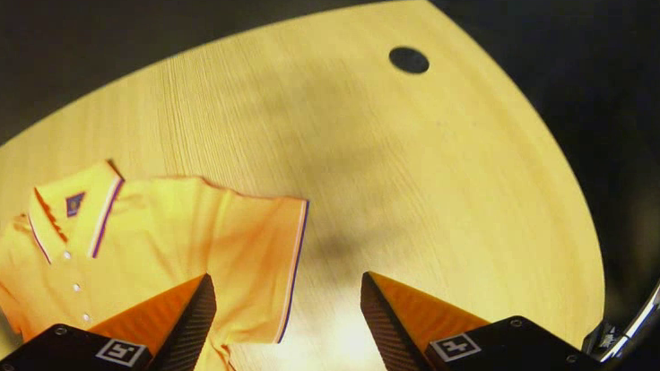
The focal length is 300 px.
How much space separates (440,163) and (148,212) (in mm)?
311

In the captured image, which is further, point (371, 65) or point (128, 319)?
point (371, 65)

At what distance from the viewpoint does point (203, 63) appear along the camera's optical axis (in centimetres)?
32.5

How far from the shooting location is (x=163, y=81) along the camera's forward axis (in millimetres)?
316

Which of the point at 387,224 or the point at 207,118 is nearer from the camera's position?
the point at 387,224

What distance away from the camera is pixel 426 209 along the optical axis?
0.894 feet

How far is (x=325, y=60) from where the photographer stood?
0.329 m

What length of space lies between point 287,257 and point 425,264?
0.424ft

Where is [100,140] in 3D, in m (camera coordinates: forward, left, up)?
(0.284, 0.295, 0.061)

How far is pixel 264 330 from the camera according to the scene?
0.752 feet

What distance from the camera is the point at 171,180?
27.2 cm

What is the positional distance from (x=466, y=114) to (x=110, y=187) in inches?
16.72

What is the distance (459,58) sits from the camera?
338 millimetres

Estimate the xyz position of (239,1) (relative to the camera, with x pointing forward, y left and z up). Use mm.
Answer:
(273, 101, 256)

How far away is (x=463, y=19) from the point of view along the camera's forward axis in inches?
17.75

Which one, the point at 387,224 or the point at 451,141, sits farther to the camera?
the point at 451,141

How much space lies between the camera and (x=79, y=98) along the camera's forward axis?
300 mm

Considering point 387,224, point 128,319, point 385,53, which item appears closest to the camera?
point 128,319

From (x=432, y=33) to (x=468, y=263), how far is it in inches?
13.71

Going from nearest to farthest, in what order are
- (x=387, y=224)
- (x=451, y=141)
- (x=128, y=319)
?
(x=128, y=319), (x=387, y=224), (x=451, y=141)

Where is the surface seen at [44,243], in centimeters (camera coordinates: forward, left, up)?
(21.7, 34.3, -9.7)

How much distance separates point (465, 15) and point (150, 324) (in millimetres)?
668

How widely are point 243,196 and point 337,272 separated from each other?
121 millimetres
